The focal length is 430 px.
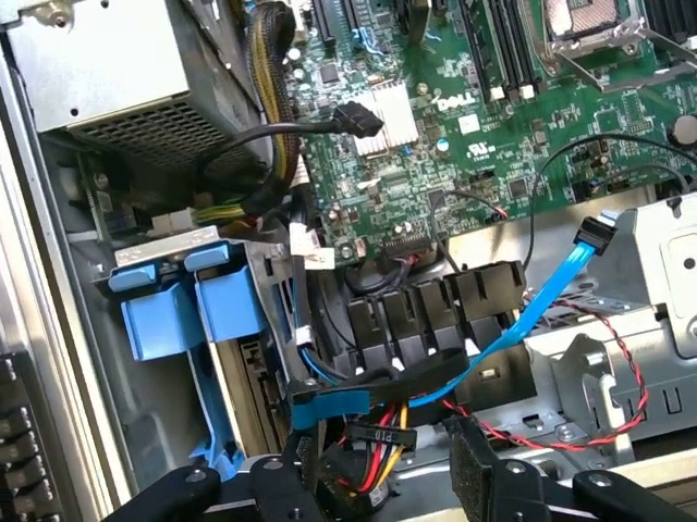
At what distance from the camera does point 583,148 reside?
30.4 centimetres

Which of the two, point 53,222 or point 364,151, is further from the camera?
point 364,151

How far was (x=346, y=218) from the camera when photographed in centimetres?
31.1

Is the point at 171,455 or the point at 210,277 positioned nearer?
the point at 210,277

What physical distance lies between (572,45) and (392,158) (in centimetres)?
14.7

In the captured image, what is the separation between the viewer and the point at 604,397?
6.60 inches

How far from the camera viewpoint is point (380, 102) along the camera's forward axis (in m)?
0.30

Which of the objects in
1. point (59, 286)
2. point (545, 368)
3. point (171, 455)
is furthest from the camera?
point (545, 368)

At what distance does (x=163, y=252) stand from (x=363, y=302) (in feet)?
0.36

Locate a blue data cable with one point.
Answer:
(525,324)

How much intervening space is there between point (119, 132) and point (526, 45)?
0.889 ft

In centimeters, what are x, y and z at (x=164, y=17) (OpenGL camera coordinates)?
(-7.0, 9.6, -16.3)

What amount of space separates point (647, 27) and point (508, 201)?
152 millimetres

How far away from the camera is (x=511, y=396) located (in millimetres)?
230

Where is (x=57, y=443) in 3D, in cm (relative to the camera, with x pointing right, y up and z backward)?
(-23.2, -14.2, -33.9)

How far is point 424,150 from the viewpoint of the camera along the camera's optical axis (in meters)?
0.31

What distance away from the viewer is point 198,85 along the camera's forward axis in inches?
7.00

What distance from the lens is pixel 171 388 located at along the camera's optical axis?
0.724 feet
